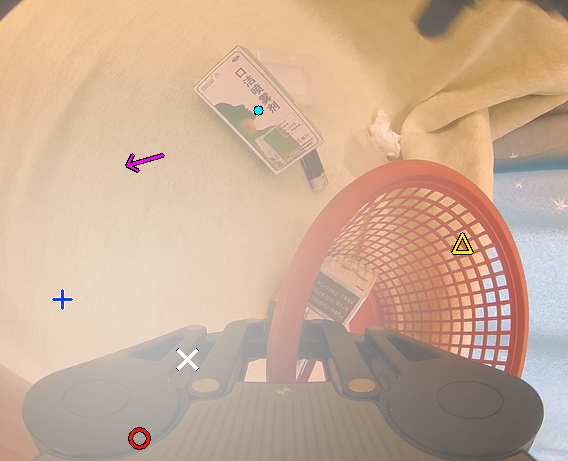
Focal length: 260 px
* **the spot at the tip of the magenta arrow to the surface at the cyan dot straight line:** 12 cm
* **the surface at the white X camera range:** 7 cm
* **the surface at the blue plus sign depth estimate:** 15 cm
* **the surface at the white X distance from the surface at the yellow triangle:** 19 cm
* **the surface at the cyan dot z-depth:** 20 cm
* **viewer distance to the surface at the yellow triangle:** 16 cm
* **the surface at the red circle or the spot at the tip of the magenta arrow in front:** the surface at the red circle
